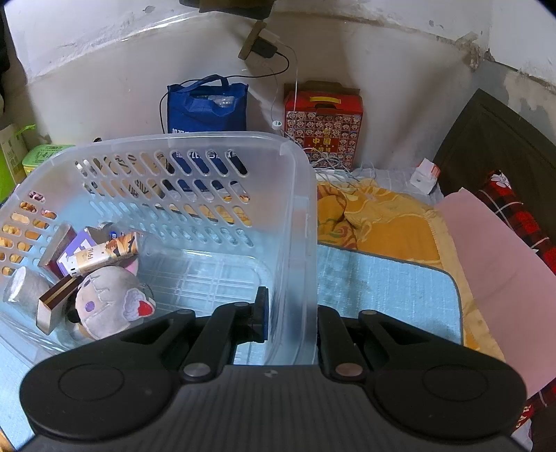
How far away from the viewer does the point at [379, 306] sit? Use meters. 0.222 meters
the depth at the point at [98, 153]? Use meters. 0.184 meters
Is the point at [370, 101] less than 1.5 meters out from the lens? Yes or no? yes
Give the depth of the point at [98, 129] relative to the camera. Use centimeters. 77.4 centimeters
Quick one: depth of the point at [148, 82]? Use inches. 26.8 inches
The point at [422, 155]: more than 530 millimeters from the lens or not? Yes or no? yes
